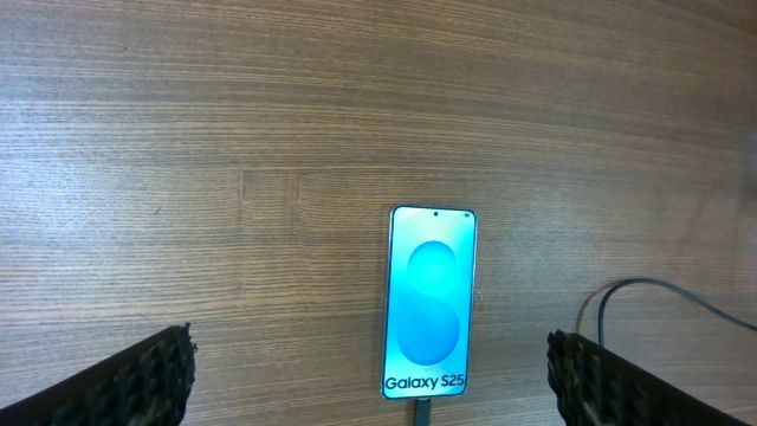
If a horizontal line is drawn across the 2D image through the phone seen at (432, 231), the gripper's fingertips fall below it.
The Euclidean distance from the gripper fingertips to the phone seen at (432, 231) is 20.3 cm.
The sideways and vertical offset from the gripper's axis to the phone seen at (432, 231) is 4.1 cm to the right and 6.8 cm down.
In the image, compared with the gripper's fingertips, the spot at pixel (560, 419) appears lower.
